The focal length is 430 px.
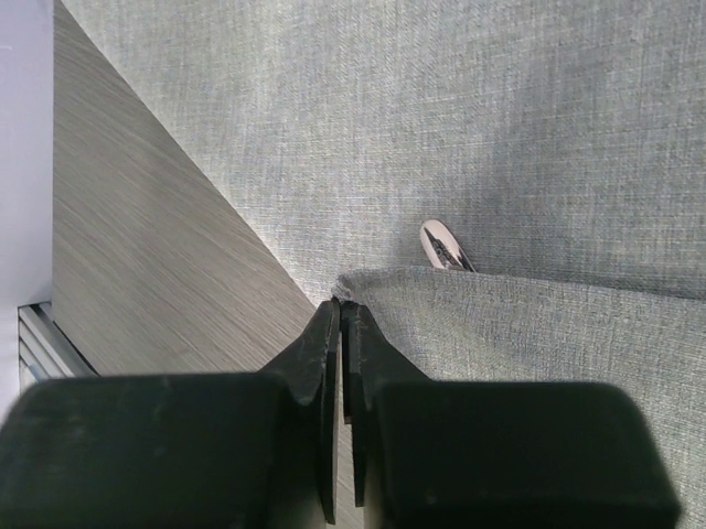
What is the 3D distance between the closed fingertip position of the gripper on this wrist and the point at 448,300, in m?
0.042

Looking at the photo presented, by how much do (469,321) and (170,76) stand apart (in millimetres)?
206

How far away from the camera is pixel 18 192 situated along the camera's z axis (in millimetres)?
424

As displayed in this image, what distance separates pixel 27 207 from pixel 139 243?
0.227 meters

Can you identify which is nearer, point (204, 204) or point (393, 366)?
point (393, 366)

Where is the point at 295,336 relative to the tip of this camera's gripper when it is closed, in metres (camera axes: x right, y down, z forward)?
(-0.029, 0.021, 0.084)

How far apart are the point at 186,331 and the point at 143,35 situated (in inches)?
7.19

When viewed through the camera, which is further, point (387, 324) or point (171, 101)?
point (171, 101)

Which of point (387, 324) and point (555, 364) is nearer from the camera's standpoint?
point (555, 364)

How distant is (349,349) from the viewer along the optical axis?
10.6cm

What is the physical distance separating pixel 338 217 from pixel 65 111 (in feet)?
0.907

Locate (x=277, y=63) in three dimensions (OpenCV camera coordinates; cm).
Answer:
(-3.6, -9.5, 20.2)

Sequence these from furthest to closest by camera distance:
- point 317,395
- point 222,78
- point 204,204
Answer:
point 204,204
point 222,78
point 317,395

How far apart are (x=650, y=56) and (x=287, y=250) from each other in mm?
160

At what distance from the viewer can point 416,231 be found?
0.583ft

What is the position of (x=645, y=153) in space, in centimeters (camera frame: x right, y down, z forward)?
(8.7, -3.3, 12.8)

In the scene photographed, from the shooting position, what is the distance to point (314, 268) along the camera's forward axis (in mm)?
210

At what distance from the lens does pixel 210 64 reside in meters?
0.226

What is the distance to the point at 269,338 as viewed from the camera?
24.5 cm

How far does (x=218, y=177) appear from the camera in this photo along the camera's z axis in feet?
0.745

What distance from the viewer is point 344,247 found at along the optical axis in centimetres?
20.0

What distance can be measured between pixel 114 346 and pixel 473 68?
0.354m

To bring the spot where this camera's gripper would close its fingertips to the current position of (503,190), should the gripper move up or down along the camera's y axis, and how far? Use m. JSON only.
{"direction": "up", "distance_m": 0.044}

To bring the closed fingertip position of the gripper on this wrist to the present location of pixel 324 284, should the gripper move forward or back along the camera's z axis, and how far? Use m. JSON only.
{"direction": "forward", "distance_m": 0.059}

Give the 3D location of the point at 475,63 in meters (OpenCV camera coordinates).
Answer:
(0.043, -0.070, 0.151)

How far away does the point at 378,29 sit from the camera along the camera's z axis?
6.68 inches

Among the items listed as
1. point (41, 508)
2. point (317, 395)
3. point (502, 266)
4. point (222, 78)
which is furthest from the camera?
point (222, 78)
